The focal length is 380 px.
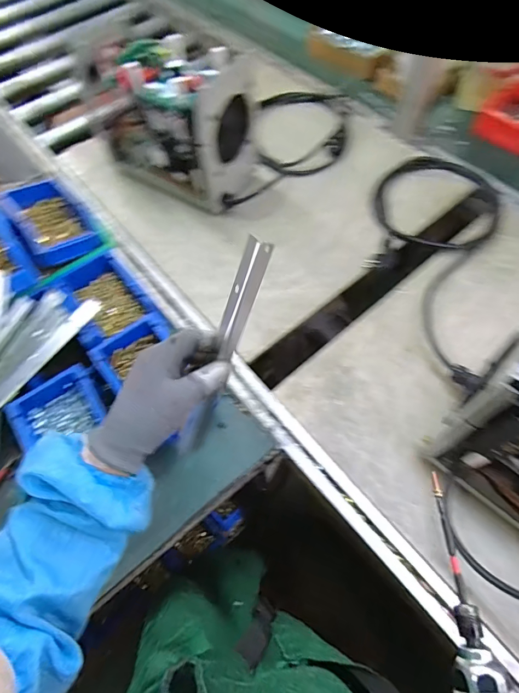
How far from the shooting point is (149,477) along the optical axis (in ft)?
1.170

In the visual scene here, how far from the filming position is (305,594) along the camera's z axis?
103.4cm

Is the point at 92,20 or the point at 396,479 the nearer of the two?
the point at 396,479

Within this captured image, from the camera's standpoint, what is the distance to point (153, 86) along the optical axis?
64.2cm

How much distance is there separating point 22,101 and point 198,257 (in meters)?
0.824

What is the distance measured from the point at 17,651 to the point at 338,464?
39.5 centimetres

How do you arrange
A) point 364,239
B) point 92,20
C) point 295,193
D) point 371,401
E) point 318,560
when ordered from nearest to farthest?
point 371,401 < point 364,239 < point 295,193 < point 318,560 < point 92,20

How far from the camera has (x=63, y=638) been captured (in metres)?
0.277

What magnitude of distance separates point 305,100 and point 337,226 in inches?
16.16

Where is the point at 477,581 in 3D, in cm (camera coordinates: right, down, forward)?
(26.4, 28.5, 46.7)

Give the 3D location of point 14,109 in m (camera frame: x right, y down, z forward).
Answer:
(-0.648, -0.626, 1.016)

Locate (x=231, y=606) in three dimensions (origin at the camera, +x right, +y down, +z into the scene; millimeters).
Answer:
(-33, 308, 456)

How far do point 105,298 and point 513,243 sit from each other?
73.0 cm

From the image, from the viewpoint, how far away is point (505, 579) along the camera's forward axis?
1.542ft

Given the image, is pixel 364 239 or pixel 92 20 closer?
pixel 364 239

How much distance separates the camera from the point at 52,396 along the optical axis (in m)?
0.528

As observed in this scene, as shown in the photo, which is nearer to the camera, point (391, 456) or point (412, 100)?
point (391, 456)

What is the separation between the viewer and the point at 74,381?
1.712 feet

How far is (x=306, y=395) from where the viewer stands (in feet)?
1.912

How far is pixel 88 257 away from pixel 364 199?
0.520m

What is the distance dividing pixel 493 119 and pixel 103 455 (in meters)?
0.971

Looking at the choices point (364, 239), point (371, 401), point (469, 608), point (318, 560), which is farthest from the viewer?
point (318, 560)

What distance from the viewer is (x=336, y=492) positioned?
52.6 centimetres
